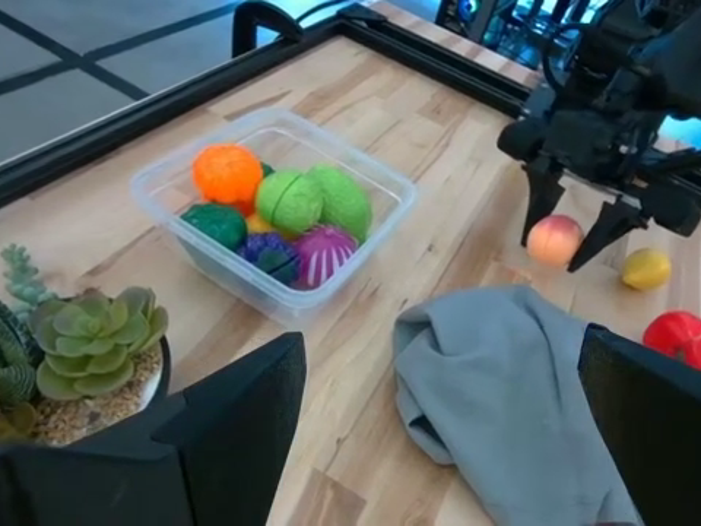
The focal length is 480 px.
Q: the ribbed orange toy fruit near (227, 165) less than 20 cm from the end effector fingertips
A: no
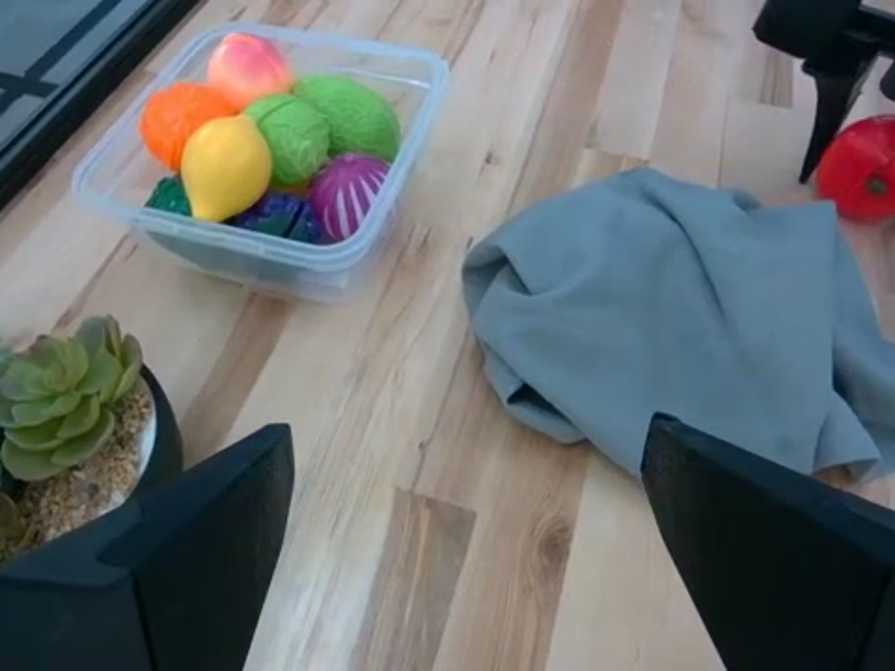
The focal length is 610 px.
Q: the green ball near (368, 133) less than 40 cm from the end effector fingertips
A: yes
